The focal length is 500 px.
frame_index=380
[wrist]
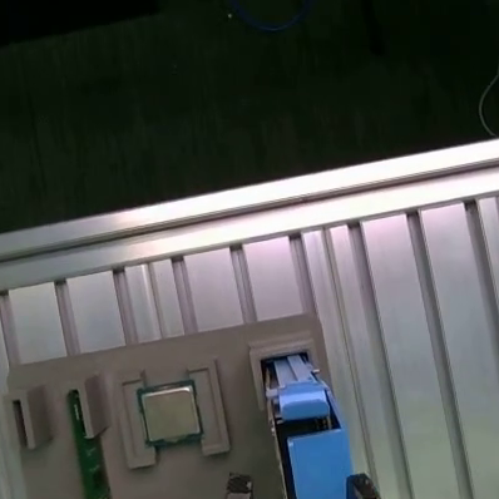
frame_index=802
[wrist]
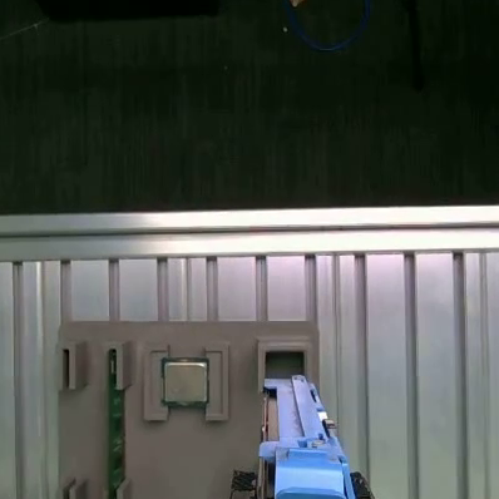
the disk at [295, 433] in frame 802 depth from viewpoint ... 18 centimeters
